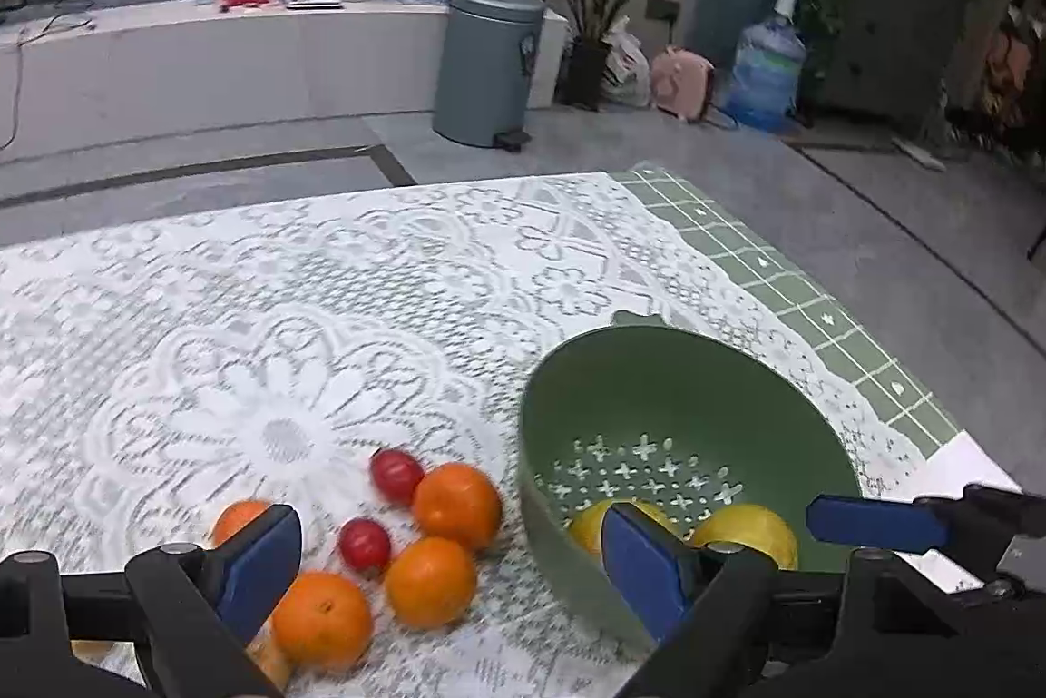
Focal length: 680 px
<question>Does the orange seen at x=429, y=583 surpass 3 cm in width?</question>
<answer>Yes</answer>
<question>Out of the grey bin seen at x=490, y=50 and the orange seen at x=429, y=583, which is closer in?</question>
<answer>The orange</answer>
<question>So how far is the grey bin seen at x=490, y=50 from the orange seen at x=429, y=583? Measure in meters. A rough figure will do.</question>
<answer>Around 1.56 m</answer>
